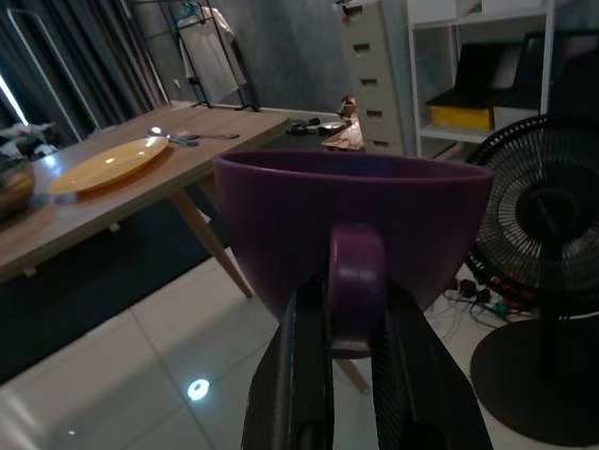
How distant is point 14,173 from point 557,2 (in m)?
1.370

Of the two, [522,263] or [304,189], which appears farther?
[522,263]

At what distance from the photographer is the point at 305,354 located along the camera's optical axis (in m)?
0.074

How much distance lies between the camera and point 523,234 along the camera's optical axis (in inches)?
28.98

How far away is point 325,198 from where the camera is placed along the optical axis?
10.1 centimetres

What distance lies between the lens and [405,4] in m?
1.552

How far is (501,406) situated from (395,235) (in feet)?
3.153

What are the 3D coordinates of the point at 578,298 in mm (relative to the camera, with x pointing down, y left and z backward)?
(119, -455, -697)

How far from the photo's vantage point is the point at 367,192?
0.099 m

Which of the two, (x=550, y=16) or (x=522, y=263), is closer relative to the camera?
(x=522, y=263)

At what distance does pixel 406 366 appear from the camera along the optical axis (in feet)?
0.238

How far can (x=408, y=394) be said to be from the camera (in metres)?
0.068

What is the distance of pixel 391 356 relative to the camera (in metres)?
0.076

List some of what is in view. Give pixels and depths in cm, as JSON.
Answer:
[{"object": "purple cup", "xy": [352, 231], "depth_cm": 9.7}]

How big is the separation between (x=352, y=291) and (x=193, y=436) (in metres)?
1.161

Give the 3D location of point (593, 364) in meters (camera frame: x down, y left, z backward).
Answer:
(0.294, -0.622, -0.903)

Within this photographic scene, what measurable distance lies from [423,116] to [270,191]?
1.747 meters

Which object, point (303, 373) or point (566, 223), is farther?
point (566, 223)
